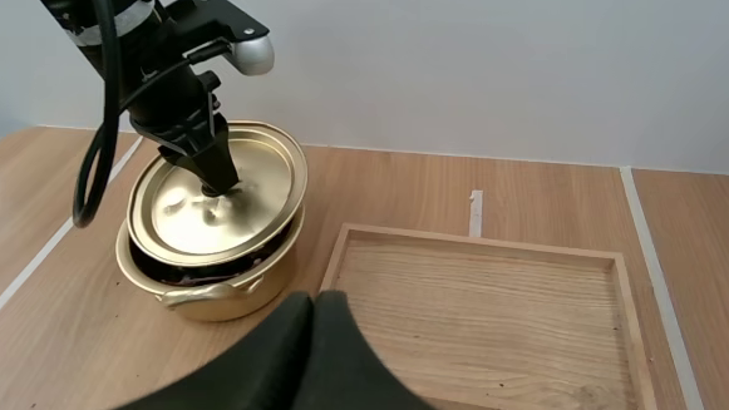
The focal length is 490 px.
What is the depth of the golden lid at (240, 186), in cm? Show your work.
True size ≈ 16.7 cm
Edges: (133, 239), (304, 156)
Size in the image = √((304 - 133)² + (239 - 156)²) = 190 px
Distance from the camera = focal length · true size / size in the image = 490 · 16.7 / 190 = 43.1 cm
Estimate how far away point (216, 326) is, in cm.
43.6
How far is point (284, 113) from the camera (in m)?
0.602
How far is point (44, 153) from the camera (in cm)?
65.6
